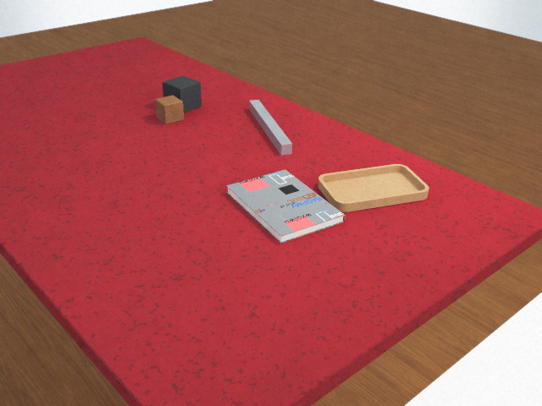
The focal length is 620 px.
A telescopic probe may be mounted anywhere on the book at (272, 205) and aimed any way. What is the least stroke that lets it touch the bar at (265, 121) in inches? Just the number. 3.4
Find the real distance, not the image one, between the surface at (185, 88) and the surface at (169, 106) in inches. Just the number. 2.7
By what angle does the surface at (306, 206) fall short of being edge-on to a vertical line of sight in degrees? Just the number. 90
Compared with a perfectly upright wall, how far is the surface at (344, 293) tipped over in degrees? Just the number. 90
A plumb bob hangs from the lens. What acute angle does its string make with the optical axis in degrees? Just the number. 59
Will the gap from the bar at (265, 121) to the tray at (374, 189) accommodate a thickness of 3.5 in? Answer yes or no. yes
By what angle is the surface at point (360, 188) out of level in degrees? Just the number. 0
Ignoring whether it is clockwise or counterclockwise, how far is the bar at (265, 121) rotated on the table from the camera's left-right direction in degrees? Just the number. 73
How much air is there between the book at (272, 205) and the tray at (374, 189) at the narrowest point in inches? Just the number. 0.4
